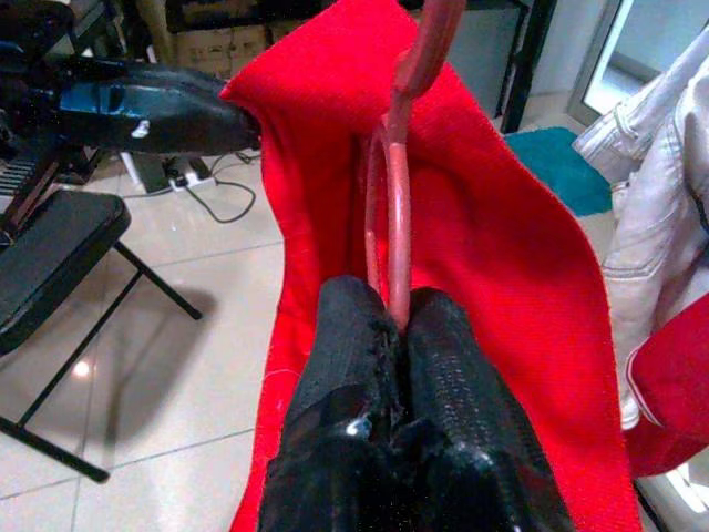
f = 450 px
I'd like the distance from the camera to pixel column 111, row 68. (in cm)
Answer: Close to 16.1 cm.
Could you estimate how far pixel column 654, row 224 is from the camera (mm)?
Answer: Close to 421 mm.
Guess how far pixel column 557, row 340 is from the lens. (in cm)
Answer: The camera is 12.2 cm from pixel column 557, row 340.
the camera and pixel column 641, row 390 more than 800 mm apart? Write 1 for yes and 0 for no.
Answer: 0
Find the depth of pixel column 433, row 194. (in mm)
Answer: 123 mm or so.
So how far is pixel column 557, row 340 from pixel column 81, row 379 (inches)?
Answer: Approximately 44.8 in.
